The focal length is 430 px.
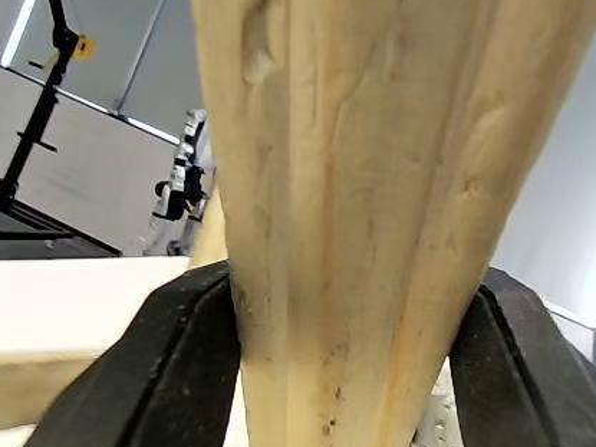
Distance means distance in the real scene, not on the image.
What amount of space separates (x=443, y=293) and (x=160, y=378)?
0.043m

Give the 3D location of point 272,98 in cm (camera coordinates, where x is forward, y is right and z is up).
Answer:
(5.7, -0.3, 1.6)

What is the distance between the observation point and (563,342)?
0.193 feet

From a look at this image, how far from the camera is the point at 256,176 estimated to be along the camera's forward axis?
63mm

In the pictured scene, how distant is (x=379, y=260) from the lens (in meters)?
0.064

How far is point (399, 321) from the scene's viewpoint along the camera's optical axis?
0.070 m

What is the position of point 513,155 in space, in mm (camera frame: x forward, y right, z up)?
(55, 28, 9)

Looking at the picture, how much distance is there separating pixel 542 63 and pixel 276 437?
0.085 metres

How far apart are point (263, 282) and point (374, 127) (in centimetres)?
3.2

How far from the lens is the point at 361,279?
6.6 centimetres

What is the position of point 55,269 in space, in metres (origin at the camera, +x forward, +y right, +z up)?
(0.652, -0.331, -0.064)

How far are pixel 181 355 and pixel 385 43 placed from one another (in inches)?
1.97

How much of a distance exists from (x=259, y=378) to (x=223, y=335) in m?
0.015

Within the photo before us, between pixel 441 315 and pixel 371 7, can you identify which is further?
pixel 441 315

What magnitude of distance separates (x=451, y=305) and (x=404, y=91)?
0.036m

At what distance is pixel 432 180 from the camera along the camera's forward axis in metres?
0.057

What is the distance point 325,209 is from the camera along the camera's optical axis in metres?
0.061

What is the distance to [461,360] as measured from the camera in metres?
0.075

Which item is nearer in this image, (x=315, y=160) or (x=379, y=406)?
(x=315, y=160)

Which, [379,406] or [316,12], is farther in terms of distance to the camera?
[379,406]

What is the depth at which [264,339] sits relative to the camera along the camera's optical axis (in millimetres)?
80
